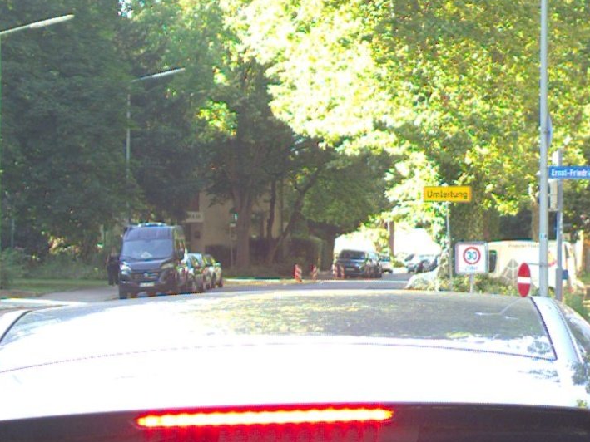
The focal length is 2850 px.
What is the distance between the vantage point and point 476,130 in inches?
2463

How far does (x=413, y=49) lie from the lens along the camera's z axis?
7646cm

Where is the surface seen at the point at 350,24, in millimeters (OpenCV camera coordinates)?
(1398, -4849, 70940)

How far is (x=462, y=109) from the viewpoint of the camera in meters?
64.4

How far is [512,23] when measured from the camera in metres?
65.1

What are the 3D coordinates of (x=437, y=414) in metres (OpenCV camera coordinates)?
(0.21, 0.28, 4.19)

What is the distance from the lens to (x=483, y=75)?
246 ft

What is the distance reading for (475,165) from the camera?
67.5 m

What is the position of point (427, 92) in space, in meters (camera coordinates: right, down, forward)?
(3.48, -3.35, 75.01)

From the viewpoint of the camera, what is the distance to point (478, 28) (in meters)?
61.7

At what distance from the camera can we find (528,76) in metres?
67.0

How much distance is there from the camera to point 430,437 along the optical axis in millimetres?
4160
